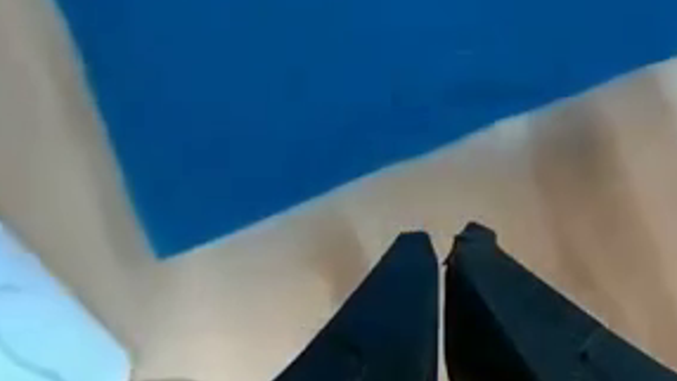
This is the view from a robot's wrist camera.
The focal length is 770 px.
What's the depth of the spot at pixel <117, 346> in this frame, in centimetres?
roughly 15.5 cm
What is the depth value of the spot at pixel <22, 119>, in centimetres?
roughly 15.7 cm
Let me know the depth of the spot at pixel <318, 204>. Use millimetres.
roughly 137 mm
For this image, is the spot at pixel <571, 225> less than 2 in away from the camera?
nope
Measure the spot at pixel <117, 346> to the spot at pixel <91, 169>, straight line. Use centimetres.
roughly 3.5 cm
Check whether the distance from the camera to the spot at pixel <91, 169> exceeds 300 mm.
nope
